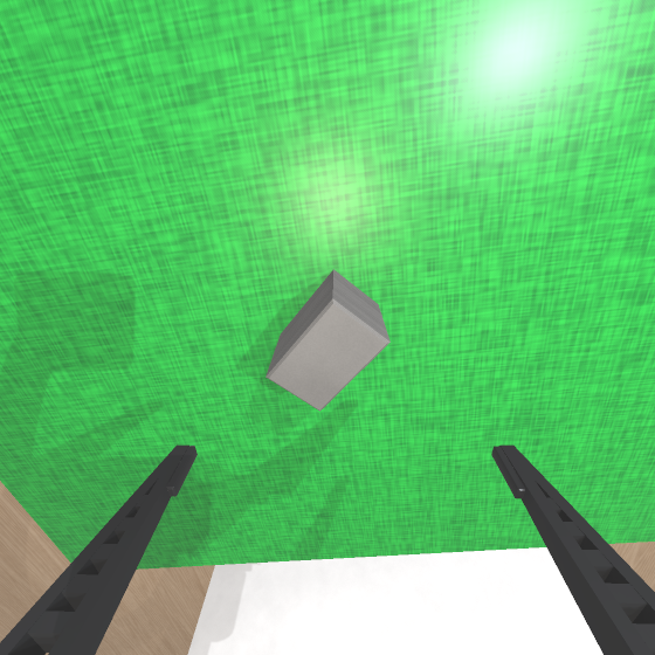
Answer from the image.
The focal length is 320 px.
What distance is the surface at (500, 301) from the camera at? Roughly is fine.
165 mm

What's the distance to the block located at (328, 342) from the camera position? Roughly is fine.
129 mm

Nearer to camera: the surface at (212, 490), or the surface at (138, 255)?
the surface at (138, 255)

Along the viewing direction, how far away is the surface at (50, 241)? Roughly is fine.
157 mm

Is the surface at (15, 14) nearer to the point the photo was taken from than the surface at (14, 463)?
yep

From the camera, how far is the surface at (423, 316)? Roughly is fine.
170 mm

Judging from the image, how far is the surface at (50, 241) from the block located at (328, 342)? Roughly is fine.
148 mm

